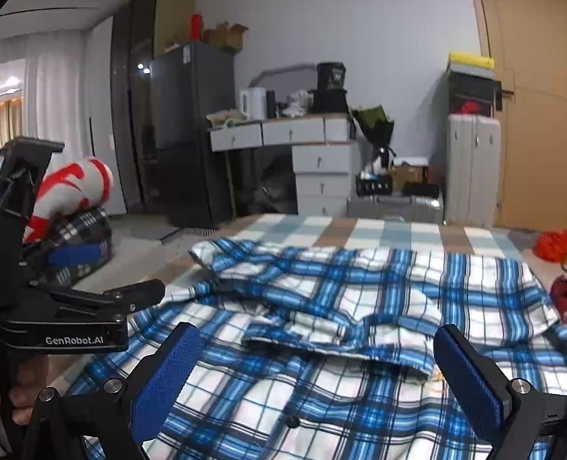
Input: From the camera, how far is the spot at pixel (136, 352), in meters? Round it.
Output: 0.27 meters or so.
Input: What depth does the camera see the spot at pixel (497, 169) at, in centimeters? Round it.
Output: Roughly 103 centimeters.
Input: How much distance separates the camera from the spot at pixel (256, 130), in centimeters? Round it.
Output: I'd estimate 156 centimeters.
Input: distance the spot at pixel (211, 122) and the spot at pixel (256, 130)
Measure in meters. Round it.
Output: The distance is about 0.41 meters.
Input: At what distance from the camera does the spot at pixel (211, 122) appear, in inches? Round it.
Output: About 69 inches.
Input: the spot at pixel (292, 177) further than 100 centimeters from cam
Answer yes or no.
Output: Yes
